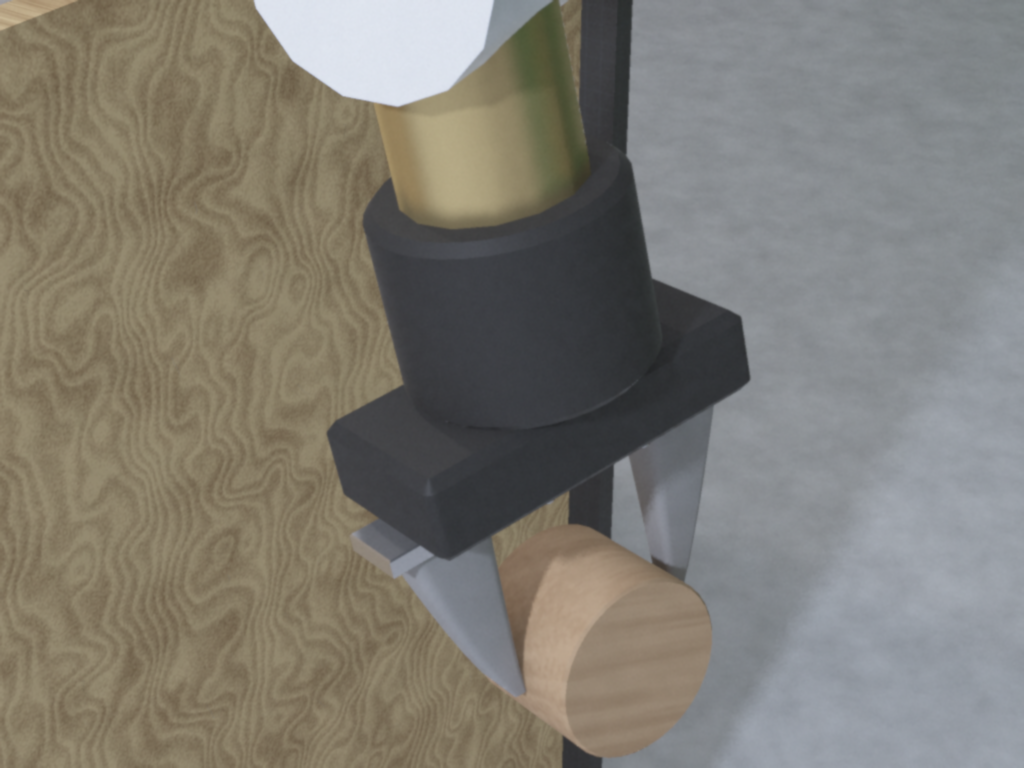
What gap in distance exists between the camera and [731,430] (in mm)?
2211

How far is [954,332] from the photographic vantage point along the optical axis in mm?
2409

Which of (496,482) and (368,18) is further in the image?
(496,482)

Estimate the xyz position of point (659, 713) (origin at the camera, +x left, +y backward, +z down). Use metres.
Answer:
(-0.044, -0.566, 0.098)

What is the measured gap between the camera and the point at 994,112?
9.869 feet

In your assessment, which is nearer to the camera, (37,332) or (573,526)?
(573,526)

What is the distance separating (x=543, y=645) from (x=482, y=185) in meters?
0.146

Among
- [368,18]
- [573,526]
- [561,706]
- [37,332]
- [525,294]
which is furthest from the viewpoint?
[37,332]

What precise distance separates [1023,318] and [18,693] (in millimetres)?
1856

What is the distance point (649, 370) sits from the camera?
1.690 ft

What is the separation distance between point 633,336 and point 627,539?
1.544 metres

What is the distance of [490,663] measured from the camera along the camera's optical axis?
1.779 ft

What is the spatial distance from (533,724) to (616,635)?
72.4 centimetres

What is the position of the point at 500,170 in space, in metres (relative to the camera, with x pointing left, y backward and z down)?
(0.003, -0.468, -0.052)

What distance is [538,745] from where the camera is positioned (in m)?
1.268

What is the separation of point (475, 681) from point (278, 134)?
1.442 feet

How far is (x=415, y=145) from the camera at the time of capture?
47.0 centimetres

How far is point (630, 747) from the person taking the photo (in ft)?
1.847

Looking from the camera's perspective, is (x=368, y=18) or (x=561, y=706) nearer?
(x=368, y=18)

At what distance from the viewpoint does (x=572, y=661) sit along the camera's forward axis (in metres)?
0.537

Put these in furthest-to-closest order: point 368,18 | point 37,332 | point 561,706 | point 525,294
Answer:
point 37,332
point 561,706
point 525,294
point 368,18

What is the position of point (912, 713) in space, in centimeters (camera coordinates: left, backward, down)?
(-37.6, -179.2, 30.9)

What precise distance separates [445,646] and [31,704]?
341 millimetres
